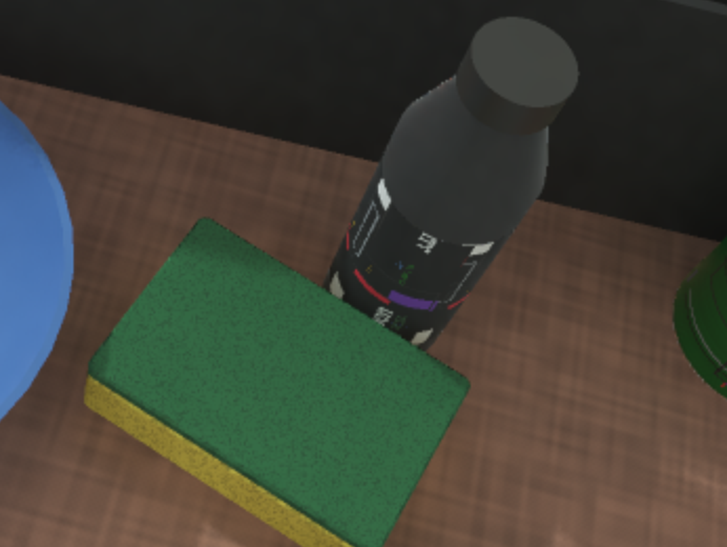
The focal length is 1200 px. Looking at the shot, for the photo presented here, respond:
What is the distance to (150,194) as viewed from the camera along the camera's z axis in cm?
44.3

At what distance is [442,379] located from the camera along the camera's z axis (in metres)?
0.401

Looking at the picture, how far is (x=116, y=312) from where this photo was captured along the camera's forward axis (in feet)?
1.371

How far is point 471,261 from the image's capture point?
1.223 feet

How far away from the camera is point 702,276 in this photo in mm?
453

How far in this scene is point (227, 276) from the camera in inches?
15.72

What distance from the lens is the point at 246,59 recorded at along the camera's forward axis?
1.409 ft
